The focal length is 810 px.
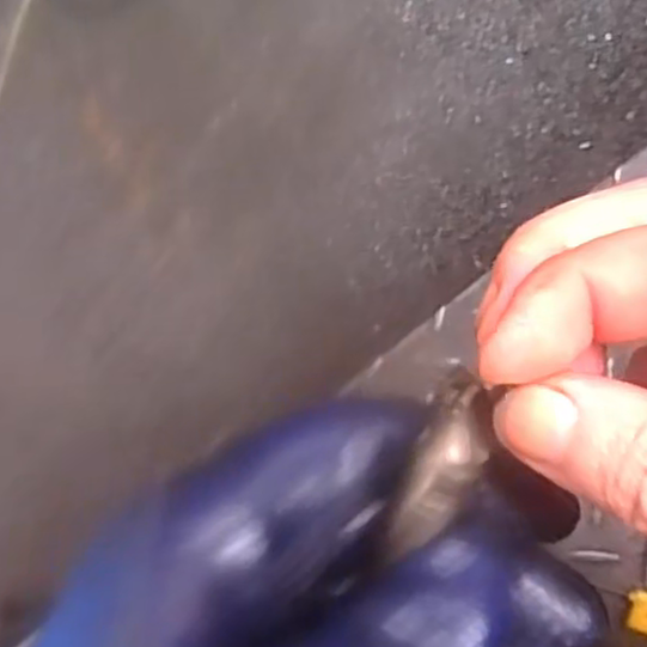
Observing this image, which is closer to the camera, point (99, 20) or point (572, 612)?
point (572, 612)

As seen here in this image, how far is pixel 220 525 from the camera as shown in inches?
6.76

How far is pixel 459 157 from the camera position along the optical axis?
0.65 m

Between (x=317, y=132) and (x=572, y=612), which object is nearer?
(x=572, y=612)

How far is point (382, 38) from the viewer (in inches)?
24.51

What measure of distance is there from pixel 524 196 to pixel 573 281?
521 millimetres

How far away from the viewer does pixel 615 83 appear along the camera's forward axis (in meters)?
0.63

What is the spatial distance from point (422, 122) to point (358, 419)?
1.626 ft

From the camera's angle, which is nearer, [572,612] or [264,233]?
[572,612]

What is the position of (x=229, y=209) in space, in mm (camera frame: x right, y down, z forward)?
(-81, -98, 679)

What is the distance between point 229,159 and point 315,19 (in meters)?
0.14

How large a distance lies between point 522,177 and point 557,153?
1.31 inches

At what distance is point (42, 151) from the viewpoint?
676 millimetres

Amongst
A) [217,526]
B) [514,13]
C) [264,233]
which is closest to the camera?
[217,526]

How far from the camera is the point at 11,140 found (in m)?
0.67

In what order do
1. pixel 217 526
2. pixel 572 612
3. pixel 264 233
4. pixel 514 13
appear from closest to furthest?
pixel 217 526 < pixel 572 612 < pixel 514 13 < pixel 264 233

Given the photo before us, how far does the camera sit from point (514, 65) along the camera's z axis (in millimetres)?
628

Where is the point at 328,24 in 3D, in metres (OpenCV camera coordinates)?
(0.004, -0.242, 0.626)

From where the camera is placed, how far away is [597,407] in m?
0.16

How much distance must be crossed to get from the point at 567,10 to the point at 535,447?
21.54 inches

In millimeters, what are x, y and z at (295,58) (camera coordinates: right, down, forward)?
(-22, -218, 639)

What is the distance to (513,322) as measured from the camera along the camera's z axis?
158 mm

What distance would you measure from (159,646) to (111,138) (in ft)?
1.88
